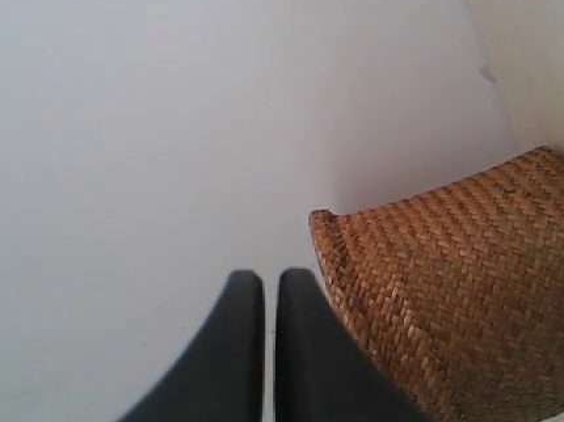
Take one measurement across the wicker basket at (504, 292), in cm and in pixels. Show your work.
True size ≈ 19.7 cm
Edges: (466, 180), (535, 420)
Size in pixels = √((535 - 466)² + (420 - 180)²) = 250 px
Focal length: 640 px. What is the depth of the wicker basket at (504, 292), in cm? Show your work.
Depth = focal length · true size / size in pixels = 640 · 19.7 / 250 = 50.4 cm
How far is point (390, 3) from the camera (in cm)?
63.3
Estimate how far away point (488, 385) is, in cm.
49.4
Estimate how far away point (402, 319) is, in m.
0.501
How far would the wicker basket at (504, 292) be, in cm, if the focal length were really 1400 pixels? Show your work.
Depth = focal length · true size / size in pixels = 1400 · 19.7 / 250 = 110.3 cm
